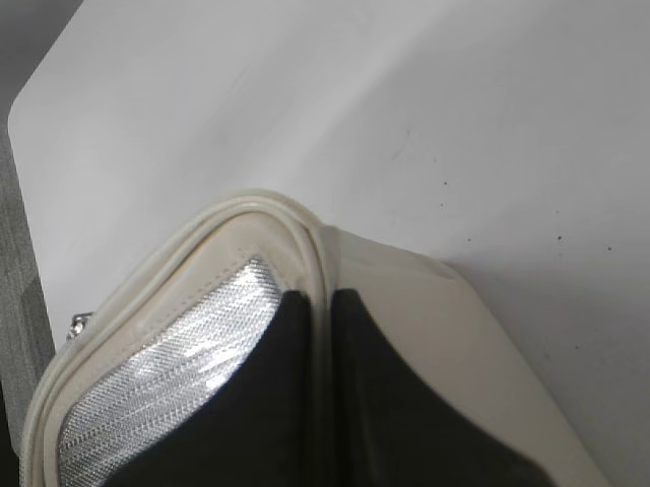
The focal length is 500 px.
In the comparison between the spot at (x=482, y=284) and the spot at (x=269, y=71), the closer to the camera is the spot at (x=482, y=284).
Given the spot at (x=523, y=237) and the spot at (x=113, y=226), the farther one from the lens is the spot at (x=113, y=226).
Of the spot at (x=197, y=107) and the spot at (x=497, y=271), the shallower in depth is the spot at (x=497, y=271).
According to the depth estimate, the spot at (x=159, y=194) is 14.9 in from the camera.
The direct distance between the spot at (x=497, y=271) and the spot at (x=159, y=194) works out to 10.2 in.
